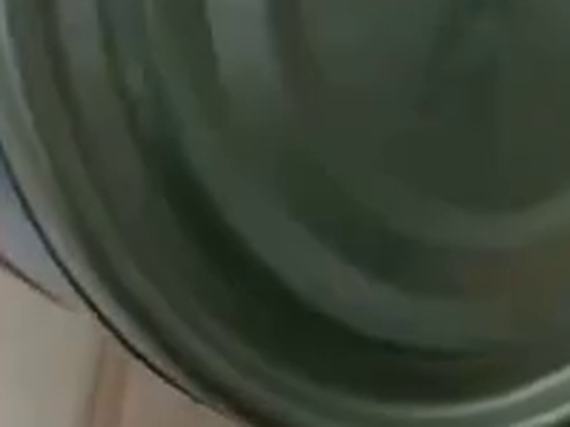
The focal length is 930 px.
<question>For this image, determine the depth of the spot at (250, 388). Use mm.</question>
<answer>77</answer>
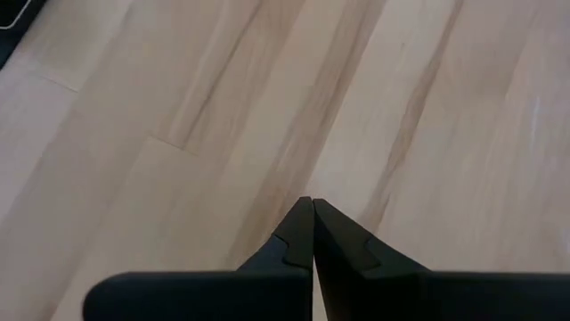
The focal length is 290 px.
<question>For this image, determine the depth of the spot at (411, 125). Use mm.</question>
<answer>174</answer>
